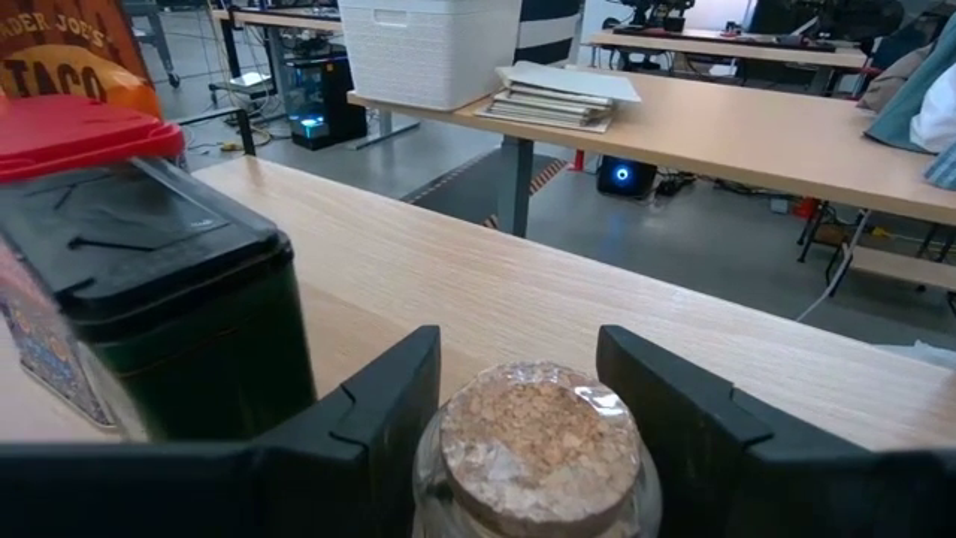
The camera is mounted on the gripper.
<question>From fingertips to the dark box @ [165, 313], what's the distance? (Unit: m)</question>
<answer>0.070 m</answer>
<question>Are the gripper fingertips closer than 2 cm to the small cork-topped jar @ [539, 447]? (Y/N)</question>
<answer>N</answer>
